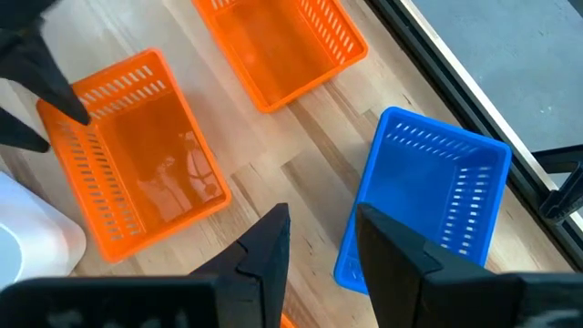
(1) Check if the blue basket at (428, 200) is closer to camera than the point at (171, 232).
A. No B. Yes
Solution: A. No
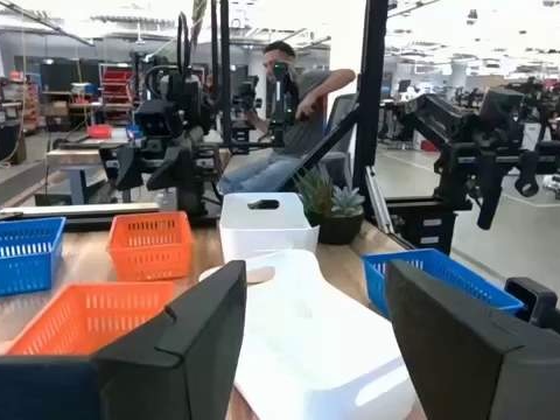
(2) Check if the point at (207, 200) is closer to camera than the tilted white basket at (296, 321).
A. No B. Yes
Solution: A. No
